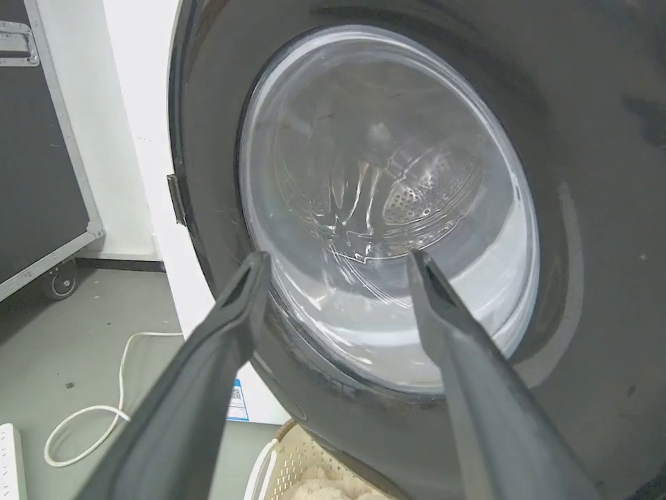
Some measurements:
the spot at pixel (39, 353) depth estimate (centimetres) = 85
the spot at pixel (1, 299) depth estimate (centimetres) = 85
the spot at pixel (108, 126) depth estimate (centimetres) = 97
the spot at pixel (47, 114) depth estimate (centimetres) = 91
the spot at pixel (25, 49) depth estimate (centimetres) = 83
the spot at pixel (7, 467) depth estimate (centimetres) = 57
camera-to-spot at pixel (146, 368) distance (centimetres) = 79
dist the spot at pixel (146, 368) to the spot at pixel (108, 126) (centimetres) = 69
